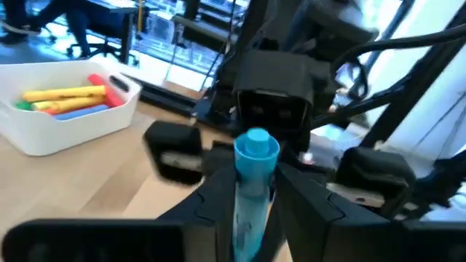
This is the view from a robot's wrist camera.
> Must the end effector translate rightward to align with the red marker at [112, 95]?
no
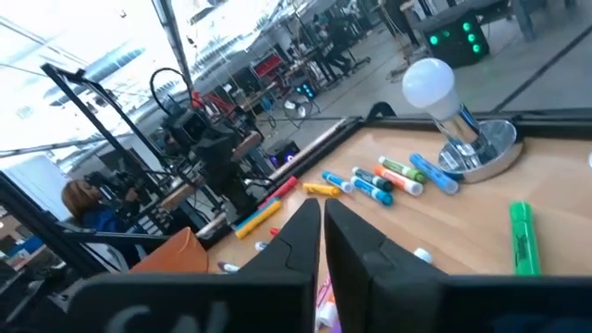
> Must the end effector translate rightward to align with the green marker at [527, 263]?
yes
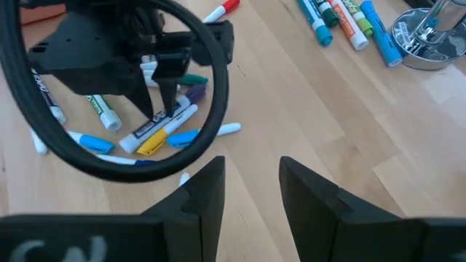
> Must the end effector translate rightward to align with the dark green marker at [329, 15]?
yes
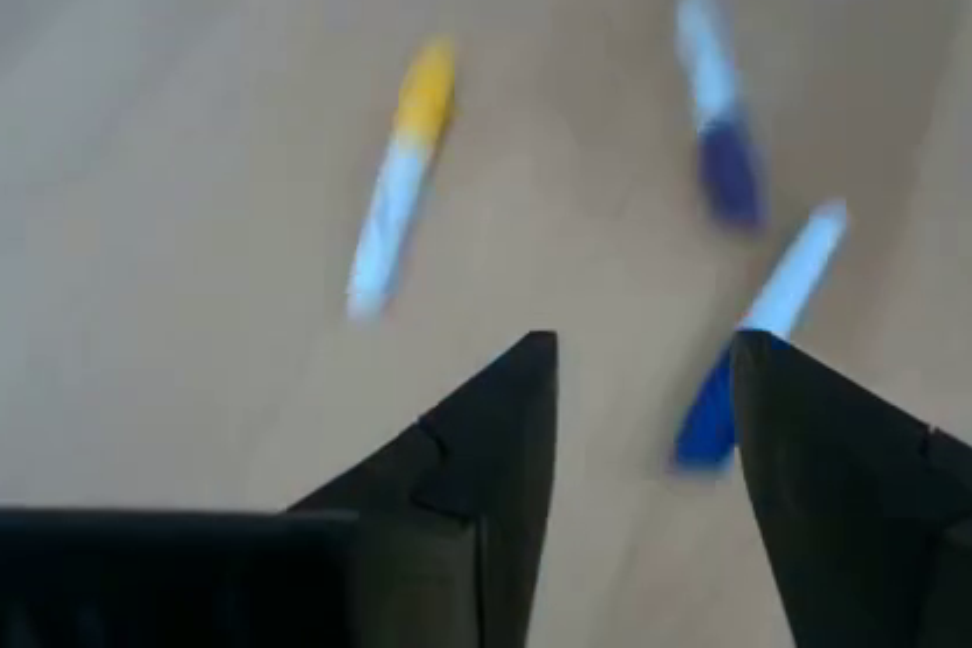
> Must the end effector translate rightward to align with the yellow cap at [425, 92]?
no
